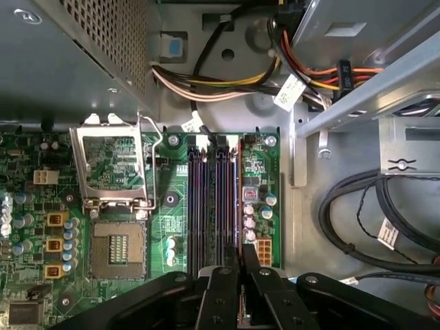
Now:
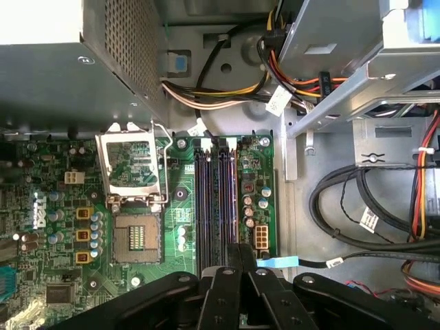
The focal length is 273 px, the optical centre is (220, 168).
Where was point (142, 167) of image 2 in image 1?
[127, 166]
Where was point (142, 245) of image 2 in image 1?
[125, 257]
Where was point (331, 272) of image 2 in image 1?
hidden
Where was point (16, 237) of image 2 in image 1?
out of view
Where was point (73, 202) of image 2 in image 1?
[45, 205]
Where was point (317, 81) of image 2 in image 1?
[334, 71]
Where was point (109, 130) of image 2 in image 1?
[86, 123]
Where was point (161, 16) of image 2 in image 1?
out of view
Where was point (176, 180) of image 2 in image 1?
[166, 183]
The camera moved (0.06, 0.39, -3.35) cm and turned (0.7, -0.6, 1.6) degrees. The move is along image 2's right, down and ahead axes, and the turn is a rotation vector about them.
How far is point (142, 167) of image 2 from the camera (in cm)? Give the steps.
Match in image 1: (127, 166)
Lens distortion: small
With the camera's turn undone = (127, 166) rotated by (-0.7, 0.6, -1.6) degrees = (130, 172)
Parallax in x = 130 - 142 = -12 px
Pixels from centre = 130 - 220 = -90 px
Depth = (focal length × move right - pixels from centre × move ahead) / parallax = (273 × 0.06 - (-90) × (-3.35)) / (-12) = (16.38 - 301.5) / (-12) = -285.12 / (-12) = 23.8 cm
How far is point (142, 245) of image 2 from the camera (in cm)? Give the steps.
Match in image 1: (125, 257)
Lens distortion: small
With the camera's turn undone = (125, 257) rotated by (-0.7, 0.6, -1.6) degrees = (130, 263)
Parallax in y = 263 - 245 = 18 px
Pixels from centre = 263 - 168 = 95 px
Depth = (focal length × move down - pixels from centre × move ahead) / parallax = (273 × 0.39 - 95 × (-3.35)) / 18 = (106.47 - (-318.25)) / 18 = 424.72 / 18 = 23.6 cm
